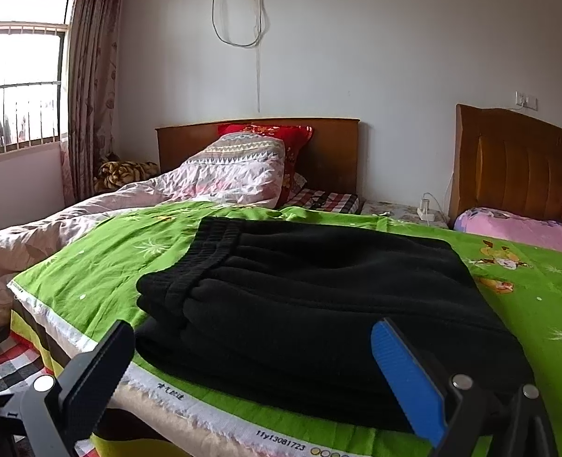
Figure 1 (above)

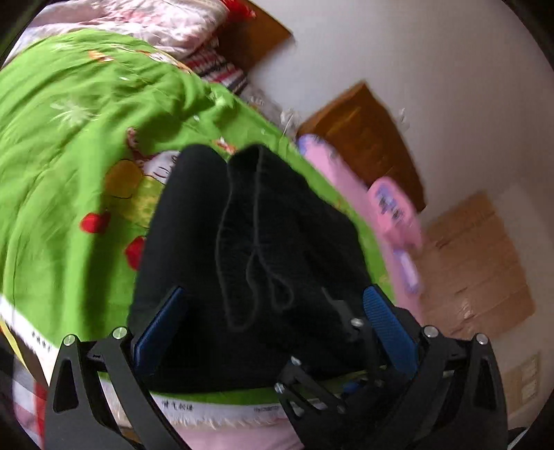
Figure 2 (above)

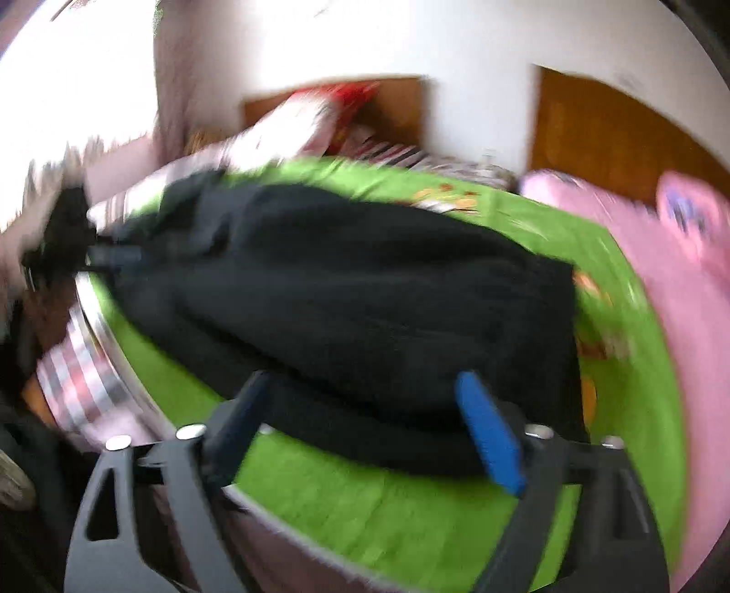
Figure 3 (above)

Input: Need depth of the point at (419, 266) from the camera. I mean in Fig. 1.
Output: 26.8 centimetres
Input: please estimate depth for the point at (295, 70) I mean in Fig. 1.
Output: 162.8 centimetres
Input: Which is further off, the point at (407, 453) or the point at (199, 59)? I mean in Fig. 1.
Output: the point at (199, 59)
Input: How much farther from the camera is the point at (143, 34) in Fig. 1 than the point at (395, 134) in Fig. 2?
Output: 28.2 centimetres
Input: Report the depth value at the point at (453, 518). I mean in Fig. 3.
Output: 10.8 centimetres
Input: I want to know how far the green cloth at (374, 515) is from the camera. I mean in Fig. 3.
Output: 11.2 centimetres
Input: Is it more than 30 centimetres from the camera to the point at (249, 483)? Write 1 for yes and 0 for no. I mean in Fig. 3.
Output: 0
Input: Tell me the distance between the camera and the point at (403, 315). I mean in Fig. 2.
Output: 7.5 centimetres
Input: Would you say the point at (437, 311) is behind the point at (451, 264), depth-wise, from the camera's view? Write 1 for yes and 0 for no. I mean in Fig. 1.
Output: 0
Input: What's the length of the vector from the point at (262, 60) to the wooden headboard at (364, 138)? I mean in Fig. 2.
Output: 99.8 centimetres
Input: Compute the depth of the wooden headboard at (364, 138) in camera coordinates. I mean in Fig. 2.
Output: 151.8 centimetres
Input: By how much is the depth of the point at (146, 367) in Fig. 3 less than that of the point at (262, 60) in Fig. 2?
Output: 97.9 centimetres
